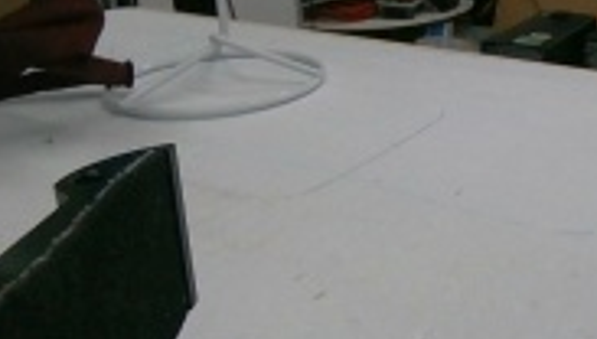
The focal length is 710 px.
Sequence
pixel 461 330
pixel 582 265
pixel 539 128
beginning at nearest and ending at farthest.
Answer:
pixel 461 330 < pixel 582 265 < pixel 539 128

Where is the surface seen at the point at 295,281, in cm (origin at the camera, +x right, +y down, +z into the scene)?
(0.0, 3.8, 24.8)

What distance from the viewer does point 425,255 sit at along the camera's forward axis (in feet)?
0.826

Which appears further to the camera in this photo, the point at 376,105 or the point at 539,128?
the point at 376,105

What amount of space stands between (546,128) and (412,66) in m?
0.144

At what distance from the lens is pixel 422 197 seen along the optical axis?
0.962 feet

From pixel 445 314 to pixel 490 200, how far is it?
8.0 centimetres

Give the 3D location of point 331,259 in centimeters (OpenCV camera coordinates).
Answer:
(1.3, 3.2, 25.8)

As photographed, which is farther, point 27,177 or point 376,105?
point 376,105

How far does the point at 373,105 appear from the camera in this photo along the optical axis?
0.407 metres

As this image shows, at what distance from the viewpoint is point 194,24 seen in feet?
2.146

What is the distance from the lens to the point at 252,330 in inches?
8.88

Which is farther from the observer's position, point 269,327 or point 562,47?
point 562,47

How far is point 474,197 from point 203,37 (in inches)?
14.66

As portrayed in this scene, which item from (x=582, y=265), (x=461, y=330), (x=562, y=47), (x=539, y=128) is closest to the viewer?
(x=461, y=330)

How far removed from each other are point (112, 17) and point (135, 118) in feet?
1.036

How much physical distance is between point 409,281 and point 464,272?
0.019 m

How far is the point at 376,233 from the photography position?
271 millimetres

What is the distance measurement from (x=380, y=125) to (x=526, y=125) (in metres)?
0.077

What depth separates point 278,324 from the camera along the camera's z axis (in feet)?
0.744

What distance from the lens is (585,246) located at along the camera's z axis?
0.243 m

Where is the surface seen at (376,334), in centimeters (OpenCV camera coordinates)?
(2.4, 4.9, 21.5)

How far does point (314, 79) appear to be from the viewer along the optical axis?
46.1 cm
